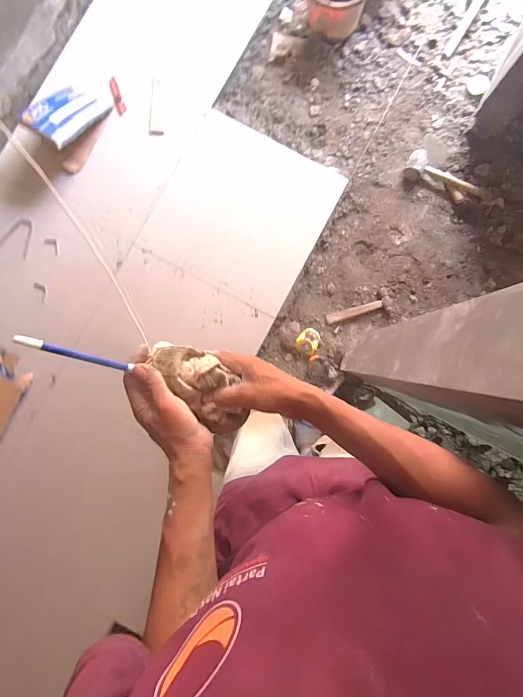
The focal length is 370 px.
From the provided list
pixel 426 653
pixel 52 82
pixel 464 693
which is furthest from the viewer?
pixel 52 82

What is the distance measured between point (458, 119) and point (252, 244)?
101.1cm

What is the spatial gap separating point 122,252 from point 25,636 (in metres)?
1.694

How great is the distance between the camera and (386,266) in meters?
1.390

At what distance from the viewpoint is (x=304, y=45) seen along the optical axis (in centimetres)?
150.7

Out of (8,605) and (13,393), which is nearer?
(13,393)

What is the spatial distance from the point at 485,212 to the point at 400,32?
0.885 m

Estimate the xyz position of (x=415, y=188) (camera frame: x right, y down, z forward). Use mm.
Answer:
(624, -650, 1399)

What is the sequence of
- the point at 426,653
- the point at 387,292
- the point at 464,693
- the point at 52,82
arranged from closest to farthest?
the point at 464,693 < the point at 426,653 < the point at 387,292 < the point at 52,82

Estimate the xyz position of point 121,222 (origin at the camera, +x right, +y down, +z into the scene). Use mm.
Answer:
(-526, -489, 1446)

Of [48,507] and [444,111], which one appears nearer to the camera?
[444,111]

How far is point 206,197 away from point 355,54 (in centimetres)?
92.5

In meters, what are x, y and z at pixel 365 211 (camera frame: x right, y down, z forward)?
(0.422, -0.548, 1.403)

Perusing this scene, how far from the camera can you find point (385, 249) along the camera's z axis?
1.391 meters

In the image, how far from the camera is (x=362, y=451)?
0.408m

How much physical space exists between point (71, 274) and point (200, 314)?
52.8cm

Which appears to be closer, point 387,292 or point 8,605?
point 387,292

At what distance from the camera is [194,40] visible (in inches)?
59.92

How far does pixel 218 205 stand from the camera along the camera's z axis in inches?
55.68

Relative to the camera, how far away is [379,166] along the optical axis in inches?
55.37

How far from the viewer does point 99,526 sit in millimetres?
1773

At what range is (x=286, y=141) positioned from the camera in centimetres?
144.3

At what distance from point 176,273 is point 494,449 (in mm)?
1397
